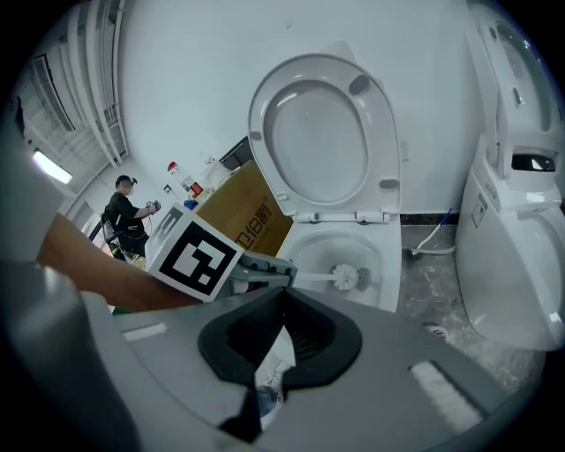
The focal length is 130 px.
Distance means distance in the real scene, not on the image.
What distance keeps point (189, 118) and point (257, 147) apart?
871 mm

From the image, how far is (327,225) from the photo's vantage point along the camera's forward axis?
1.376ft

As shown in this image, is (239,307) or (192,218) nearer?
(239,307)

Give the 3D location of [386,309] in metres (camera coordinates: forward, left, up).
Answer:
(0.193, -0.195, -0.166)

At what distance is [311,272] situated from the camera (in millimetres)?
470

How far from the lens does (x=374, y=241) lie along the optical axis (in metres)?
0.304

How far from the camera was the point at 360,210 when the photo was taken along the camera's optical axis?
32.7cm

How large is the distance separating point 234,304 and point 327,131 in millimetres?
322

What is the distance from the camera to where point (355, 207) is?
32.9 centimetres

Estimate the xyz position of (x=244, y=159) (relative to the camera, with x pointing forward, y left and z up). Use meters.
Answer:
(0.563, 0.188, 0.296)

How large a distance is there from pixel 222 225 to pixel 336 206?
0.406 m

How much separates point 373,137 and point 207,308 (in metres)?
0.321

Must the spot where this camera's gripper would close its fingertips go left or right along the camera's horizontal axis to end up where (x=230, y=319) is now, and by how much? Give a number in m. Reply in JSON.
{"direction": "left", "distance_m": 0.021}

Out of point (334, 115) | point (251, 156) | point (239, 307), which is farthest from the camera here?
point (251, 156)

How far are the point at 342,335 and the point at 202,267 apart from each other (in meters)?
0.115

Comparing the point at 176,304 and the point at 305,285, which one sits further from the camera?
the point at 305,285

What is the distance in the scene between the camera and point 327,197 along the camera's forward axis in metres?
0.357

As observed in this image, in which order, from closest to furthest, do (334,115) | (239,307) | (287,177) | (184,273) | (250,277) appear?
(239,307)
(184,273)
(250,277)
(334,115)
(287,177)

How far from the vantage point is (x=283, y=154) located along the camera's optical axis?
32.9cm

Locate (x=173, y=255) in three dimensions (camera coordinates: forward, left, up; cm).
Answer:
(8.9, 9.1, -2.6)

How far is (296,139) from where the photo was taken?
289 millimetres

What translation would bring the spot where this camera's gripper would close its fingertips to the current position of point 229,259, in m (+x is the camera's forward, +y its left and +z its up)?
(0.014, 0.046, 0.019)

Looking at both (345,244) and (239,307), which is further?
(345,244)

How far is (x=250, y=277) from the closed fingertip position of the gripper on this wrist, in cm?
6.1

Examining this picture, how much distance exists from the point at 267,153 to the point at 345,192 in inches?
9.08

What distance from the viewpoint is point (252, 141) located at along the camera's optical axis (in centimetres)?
33.2

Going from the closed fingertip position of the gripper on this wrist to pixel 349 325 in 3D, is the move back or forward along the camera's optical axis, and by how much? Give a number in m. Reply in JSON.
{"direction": "back", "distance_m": 0.054}
